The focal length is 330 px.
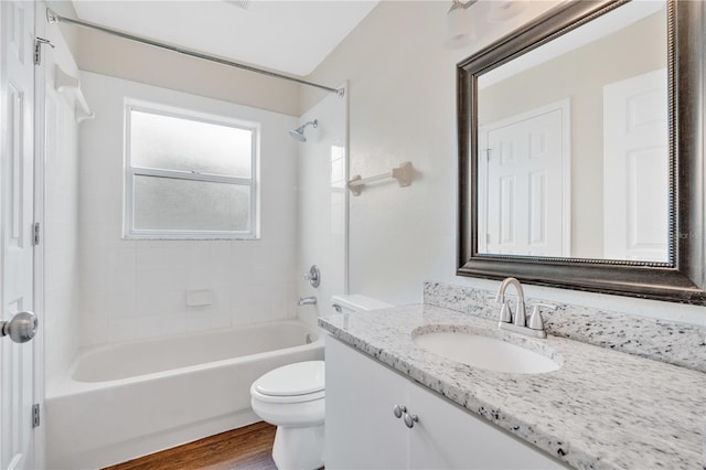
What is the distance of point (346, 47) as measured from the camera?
2.17 meters

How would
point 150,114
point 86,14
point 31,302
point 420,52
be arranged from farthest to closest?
1. point 150,114
2. point 86,14
3. point 420,52
4. point 31,302

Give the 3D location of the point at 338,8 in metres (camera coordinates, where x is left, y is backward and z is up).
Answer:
(0.09, -1.89, 1.32)

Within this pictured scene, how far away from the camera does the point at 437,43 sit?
56.9 inches

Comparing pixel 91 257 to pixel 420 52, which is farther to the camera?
pixel 91 257

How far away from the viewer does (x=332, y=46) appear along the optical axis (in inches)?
90.0

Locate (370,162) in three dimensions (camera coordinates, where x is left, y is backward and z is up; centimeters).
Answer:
(-10, -194, 43)

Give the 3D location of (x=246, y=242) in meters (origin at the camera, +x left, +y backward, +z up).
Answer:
(0.86, -2.63, -0.06)

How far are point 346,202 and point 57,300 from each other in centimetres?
162

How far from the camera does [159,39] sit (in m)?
2.23

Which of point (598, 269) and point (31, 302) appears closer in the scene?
point (598, 269)

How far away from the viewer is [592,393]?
1.96ft

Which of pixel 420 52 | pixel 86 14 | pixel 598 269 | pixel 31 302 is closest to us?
pixel 598 269

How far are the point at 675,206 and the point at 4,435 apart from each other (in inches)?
78.5

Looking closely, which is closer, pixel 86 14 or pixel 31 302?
pixel 31 302

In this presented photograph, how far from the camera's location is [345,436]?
967mm

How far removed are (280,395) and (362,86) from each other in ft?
5.76

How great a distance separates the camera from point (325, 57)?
2.42m

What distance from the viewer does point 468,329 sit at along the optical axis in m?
1.06

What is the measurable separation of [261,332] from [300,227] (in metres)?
0.91

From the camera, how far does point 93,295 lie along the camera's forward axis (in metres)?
2.10

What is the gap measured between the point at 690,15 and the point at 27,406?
2375 mm

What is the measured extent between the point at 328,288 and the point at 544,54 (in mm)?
1814
